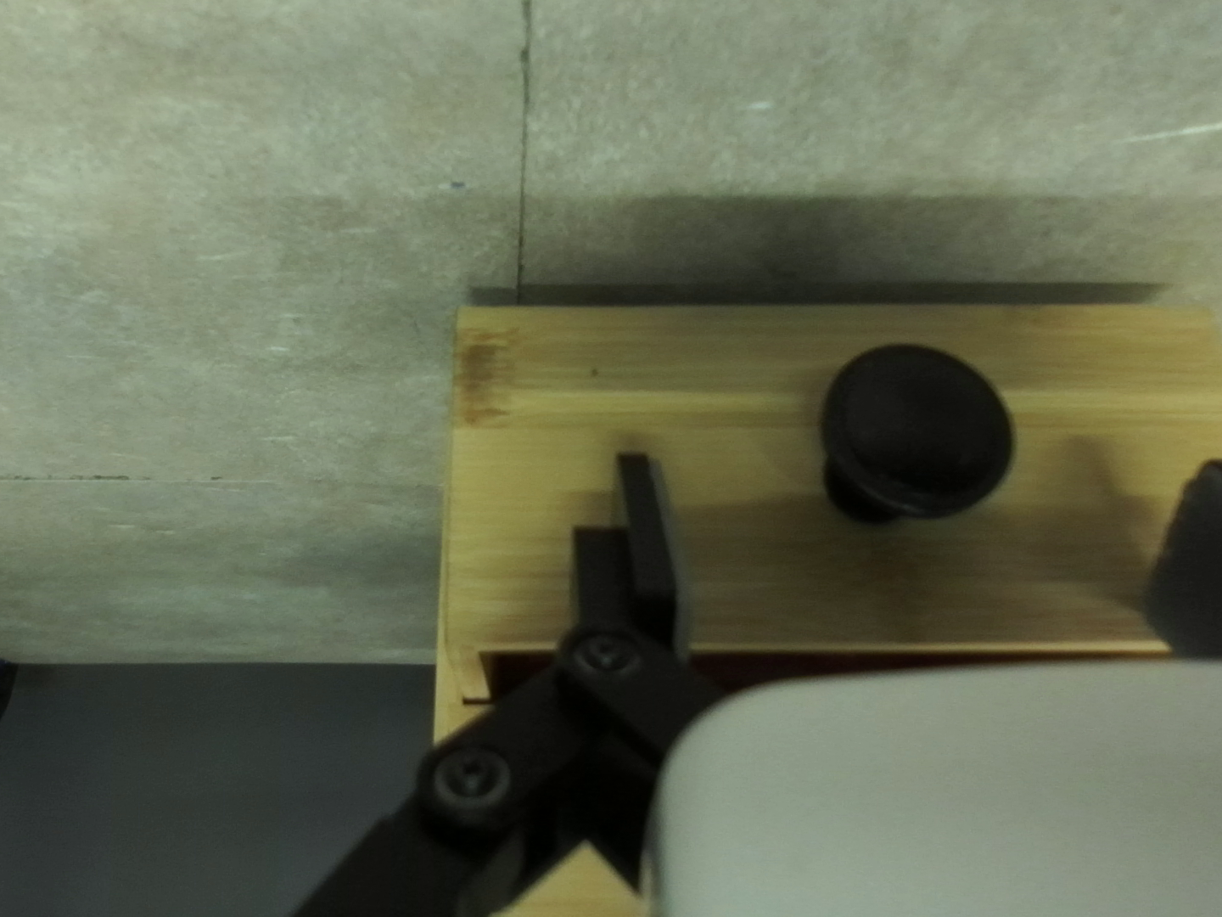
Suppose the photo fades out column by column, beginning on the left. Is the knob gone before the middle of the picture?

No

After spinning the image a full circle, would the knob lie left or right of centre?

Right

